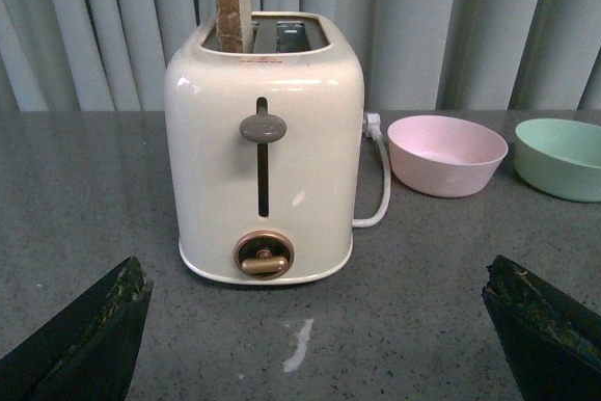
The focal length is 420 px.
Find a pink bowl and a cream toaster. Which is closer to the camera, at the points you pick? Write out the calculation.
Pink bowl: at (453, 169), depth: about 38.1 cm
Cream toaster: at (264, 123), depth: about 20.7 cm
Compare the depths: 20.7 < 38.1
Answer: cream toaster
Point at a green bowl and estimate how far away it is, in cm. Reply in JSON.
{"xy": [568, 149], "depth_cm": 47.3}
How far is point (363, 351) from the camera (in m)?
0.259
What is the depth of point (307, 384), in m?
0.240
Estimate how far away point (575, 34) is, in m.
0.566
